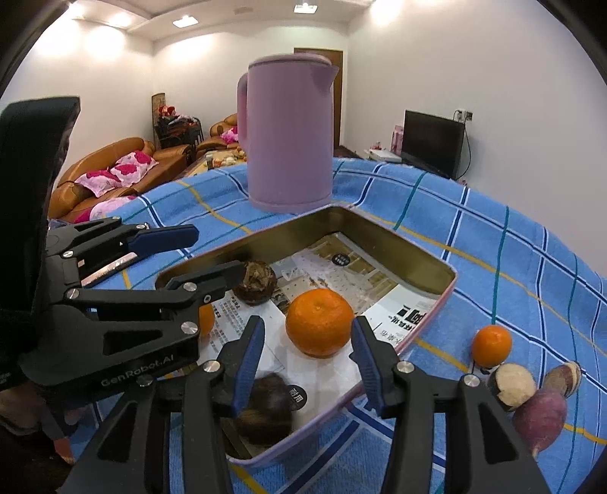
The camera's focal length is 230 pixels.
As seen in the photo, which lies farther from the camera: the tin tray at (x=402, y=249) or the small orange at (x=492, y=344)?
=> The tin tray, I'd say.
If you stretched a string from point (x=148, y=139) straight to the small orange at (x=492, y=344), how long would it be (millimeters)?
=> 4689 mm or so.
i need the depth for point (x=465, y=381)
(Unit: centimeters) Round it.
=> Depth: 6 cm.
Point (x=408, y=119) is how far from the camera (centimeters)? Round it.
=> Around 170 cm.
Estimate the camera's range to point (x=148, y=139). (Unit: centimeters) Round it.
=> Roughly 301 cm.
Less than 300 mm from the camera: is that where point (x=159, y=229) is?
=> Yes.
